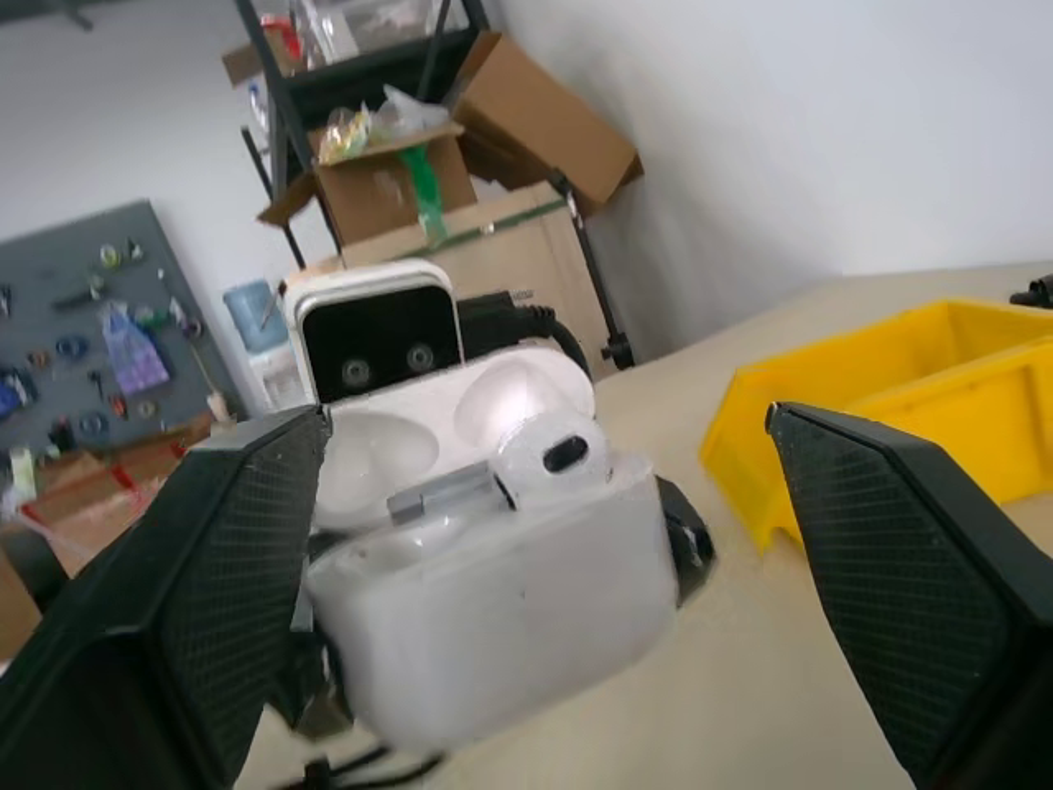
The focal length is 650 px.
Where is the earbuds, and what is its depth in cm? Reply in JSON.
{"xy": [550, 460], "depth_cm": 9.3}
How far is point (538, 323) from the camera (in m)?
0.208
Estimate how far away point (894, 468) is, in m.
0.072
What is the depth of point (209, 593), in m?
0.063
